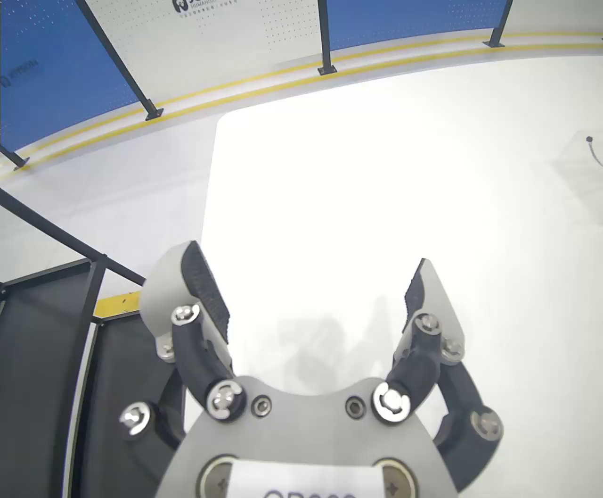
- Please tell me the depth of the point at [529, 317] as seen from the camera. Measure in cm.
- 16.4 centimetres
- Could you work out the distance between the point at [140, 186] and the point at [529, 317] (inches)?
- 65.5 inches
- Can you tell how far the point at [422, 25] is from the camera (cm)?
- 156.0 centimetres
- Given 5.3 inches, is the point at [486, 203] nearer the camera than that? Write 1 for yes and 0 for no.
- 0
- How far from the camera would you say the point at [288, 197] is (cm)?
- 26.2 centimetres
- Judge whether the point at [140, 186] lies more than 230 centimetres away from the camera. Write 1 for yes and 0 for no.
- 0
